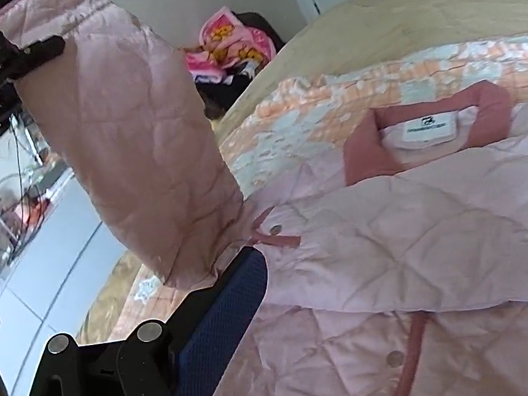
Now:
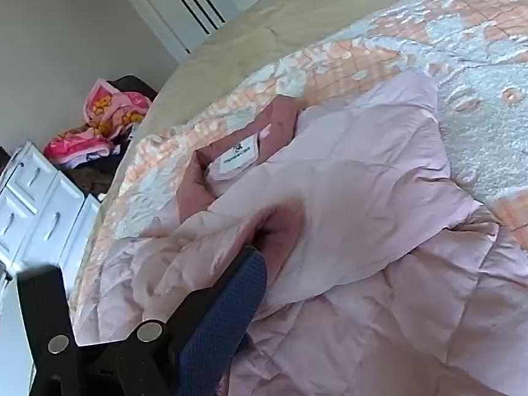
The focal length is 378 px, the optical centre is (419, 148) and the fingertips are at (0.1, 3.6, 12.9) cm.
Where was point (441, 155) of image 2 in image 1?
out of view
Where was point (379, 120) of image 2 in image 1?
out of view
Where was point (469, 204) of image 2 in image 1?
out of view
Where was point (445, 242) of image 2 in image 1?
out of view
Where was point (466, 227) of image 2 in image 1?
out of view
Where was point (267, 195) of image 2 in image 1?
[493, 182]
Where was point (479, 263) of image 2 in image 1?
out of view
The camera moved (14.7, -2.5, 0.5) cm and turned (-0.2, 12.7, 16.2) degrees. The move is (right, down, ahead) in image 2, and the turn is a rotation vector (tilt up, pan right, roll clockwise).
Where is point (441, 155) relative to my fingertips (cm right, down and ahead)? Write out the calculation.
In image 1: out of view, so can't triangulate
Depth ~ 29.7 cm
Right of the camera = (x - centre x) * depth / focal length = (441 - 419) * 29.7 / 378 = 1.7 cm
Down from the camera = (y - centre y) * depth / focal length = (155 - 148) * 29.7 / 378 = 0.6 cm
From the fingertips = (right, down, depth) - fingertips = (1.7, 0.6, 29.7) - (0.1, 3.6, 12.9) = (1.6, -3.0, 16.8) cm
Between the fingers? no
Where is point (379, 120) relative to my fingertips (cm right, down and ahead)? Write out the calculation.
In image 1: out of view, so can't triangulate
Depth ~ 32.9 cm
Right of the camera = (x - centre x) * depth / focal length = (379 - 419) * 32.9 / 378 = -3.5 cm
Down from the camera = (y - centre y) * depth / focal length = (120 - 148) * 32.9 / 378 = -2.4 cm
From the fingertips = (right, down, depth) - fingertips = (-3.5, -2.4, 32.9) - (0.1, 3.6, 12.9) = (-3.6, -6.0, 20.0) cm
Between the fingers? no
